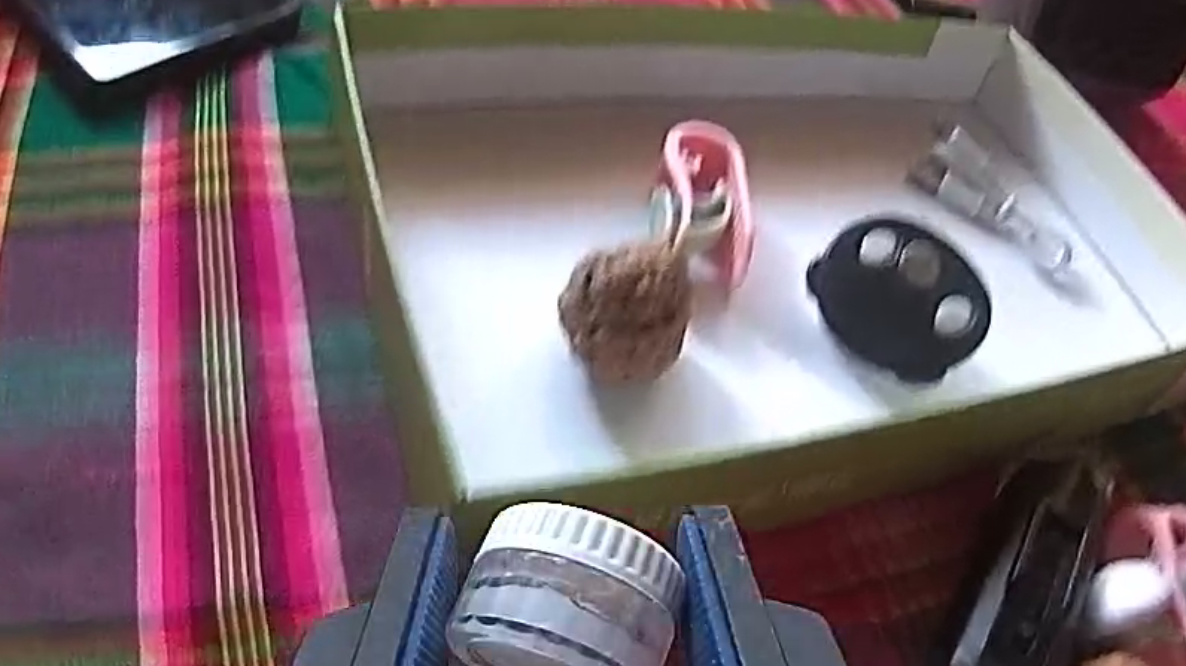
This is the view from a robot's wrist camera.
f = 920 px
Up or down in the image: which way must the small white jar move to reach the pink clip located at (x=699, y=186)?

up

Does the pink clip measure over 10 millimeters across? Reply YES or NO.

YES

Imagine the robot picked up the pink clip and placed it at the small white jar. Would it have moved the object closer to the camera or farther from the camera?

closer

